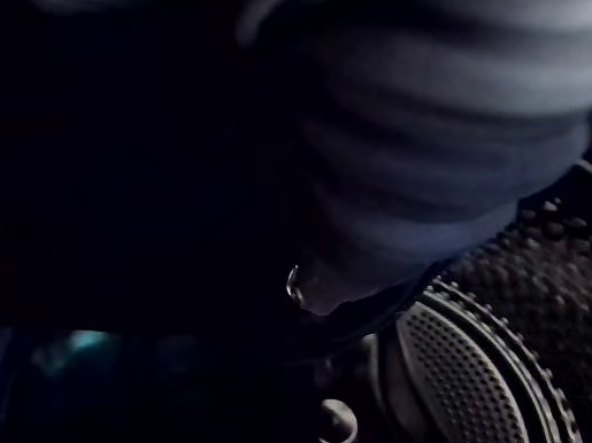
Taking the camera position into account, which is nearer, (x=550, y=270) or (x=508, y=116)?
(x=508, y=116)

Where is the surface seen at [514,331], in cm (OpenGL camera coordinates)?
(28.4, -14.4, -45.3)

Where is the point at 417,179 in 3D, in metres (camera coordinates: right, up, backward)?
(0.023, 0.008, -0.069)

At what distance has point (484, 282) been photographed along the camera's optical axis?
1.555 feet

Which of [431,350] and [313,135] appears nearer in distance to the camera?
[313,135]

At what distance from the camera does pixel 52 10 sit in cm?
7.3

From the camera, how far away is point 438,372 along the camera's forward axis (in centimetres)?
45.8

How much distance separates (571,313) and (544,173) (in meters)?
0.419

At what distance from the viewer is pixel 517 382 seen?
0.440m

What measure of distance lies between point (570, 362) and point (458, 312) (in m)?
0.129

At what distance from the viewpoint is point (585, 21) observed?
1.97 inches

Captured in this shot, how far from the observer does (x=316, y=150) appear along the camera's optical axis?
0.074 metres

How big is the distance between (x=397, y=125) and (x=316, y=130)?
0.016 m

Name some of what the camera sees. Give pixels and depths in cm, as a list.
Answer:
- drum (471, 422): 43.1 cm

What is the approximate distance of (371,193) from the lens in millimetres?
75

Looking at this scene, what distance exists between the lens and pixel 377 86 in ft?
0.192

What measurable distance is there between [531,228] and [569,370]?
0.582 feet
